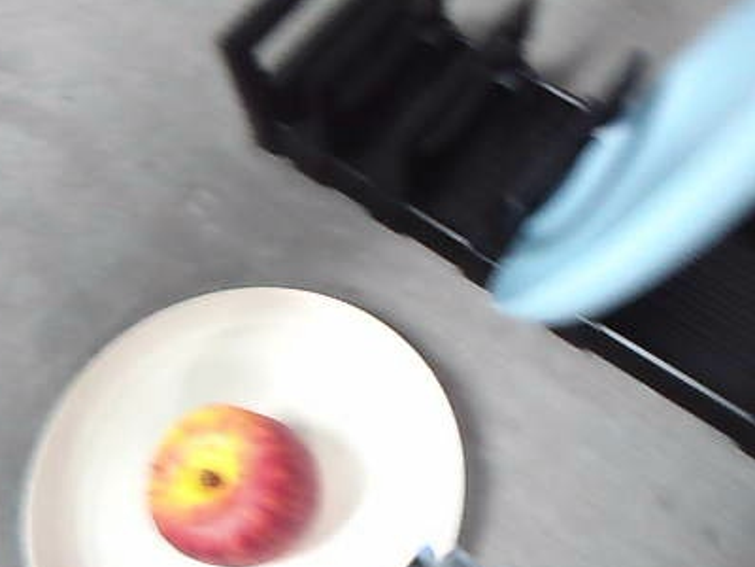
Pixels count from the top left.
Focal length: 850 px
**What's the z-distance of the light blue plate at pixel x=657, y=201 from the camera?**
Approximately 268 mm.

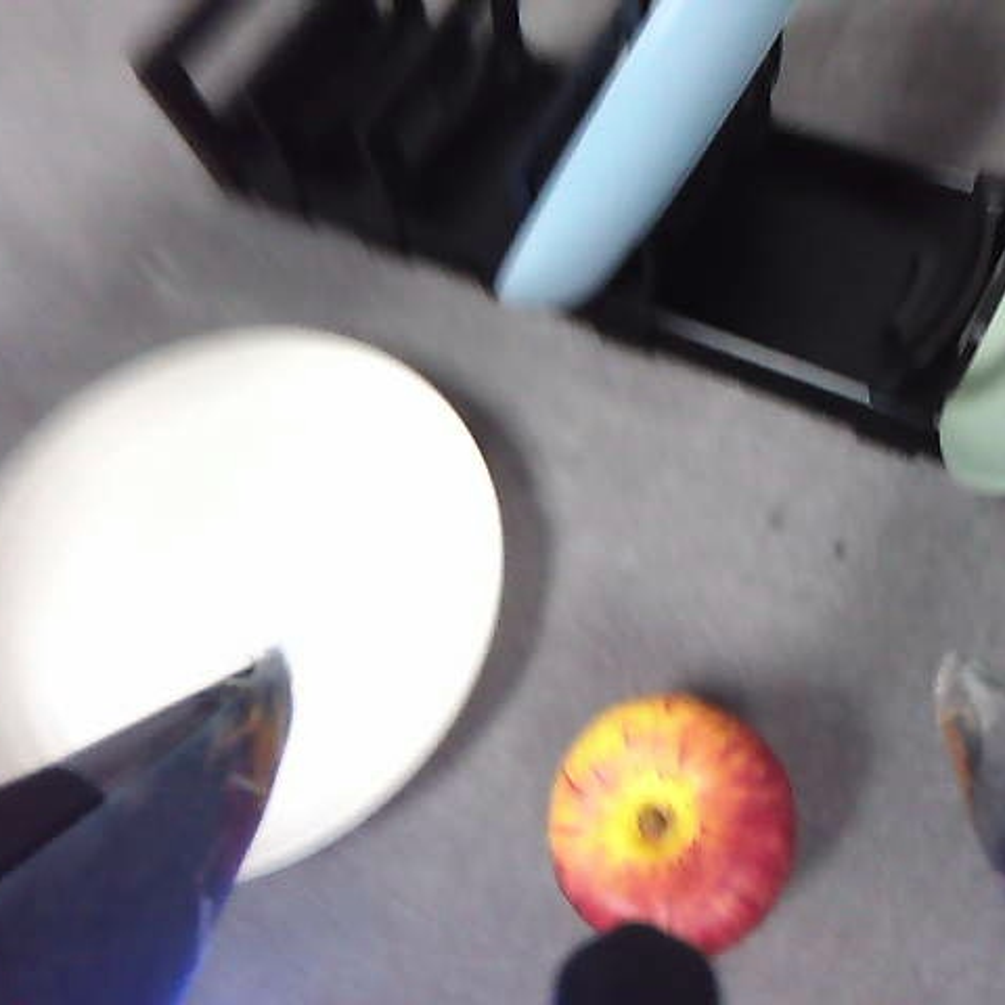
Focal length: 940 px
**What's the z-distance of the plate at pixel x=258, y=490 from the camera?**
Approximately 364 mm.

